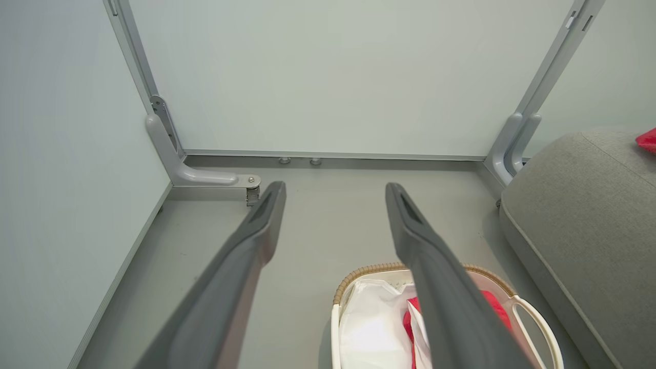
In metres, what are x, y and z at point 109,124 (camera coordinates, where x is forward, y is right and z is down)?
(0.394, -0.355, -0.083)

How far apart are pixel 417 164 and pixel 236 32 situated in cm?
65.9

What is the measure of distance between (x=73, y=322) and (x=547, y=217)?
0.796 m

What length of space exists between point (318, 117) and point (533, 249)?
1.840 feet

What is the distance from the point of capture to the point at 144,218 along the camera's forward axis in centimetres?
49.4

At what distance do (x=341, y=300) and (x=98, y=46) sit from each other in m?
0.527

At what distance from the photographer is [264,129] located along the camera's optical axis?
0.670 metres

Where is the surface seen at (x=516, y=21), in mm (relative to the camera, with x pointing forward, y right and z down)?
(540, 420, -346)

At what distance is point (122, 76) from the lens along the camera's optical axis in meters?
0.417

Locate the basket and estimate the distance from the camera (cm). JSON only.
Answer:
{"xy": [354, 276], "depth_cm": 38.4}

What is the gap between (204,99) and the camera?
0.601m

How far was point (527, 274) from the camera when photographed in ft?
1.862

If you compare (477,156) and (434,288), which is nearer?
(434,288)

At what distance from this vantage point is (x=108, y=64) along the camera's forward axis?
384mm

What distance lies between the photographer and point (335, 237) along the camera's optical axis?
2.007ft

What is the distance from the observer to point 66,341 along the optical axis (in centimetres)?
31.2

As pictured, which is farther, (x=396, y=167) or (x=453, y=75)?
(x=396, y=167)

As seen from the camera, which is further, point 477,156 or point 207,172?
point 477,156
